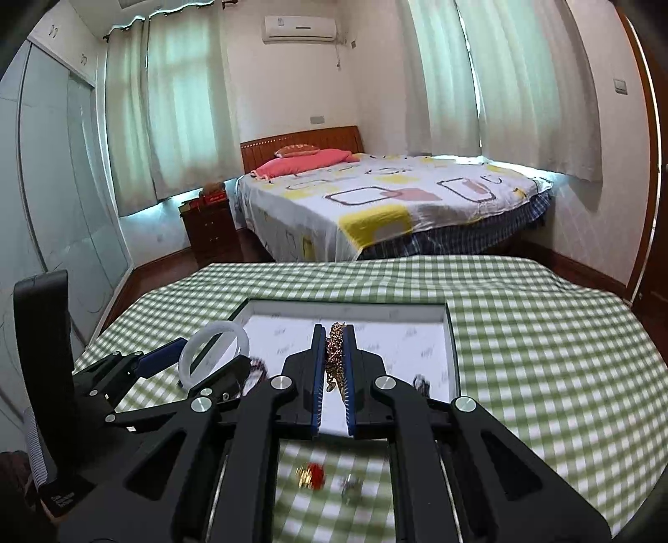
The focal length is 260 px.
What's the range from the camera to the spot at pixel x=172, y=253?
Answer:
about 2.29 m
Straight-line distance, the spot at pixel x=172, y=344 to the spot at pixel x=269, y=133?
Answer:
about 2.70 m
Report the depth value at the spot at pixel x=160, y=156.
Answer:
about 1.81 m
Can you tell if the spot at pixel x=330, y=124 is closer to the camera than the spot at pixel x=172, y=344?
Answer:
no
